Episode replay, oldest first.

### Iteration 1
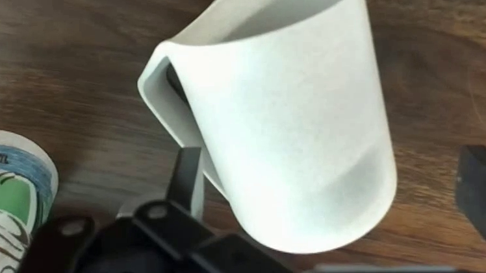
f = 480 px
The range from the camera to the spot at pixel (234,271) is 90 millimeters.
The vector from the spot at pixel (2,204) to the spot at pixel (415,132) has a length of 218 millimeters.

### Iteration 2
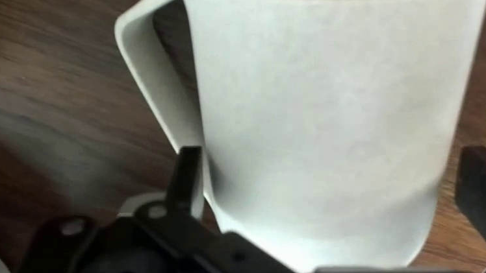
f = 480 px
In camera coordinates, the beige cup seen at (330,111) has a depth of 112 millimeters.
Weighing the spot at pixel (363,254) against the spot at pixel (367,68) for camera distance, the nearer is the spot at pixel (367,68).
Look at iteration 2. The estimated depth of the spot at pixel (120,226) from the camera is 119 millimeters.

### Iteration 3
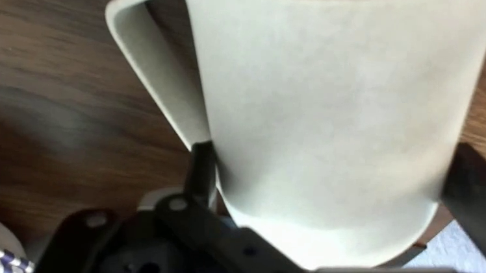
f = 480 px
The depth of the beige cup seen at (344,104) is 105 millimeters.
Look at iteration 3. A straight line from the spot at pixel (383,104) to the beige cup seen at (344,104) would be 9 millimeters long.
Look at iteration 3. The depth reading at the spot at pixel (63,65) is 187 millimeters.
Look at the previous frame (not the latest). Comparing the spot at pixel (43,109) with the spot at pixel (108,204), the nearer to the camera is the spot at pixel (43,109).
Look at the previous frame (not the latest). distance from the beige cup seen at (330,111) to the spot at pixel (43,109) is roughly 141 millimeters
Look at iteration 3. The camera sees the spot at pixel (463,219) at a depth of 148 millimeters.
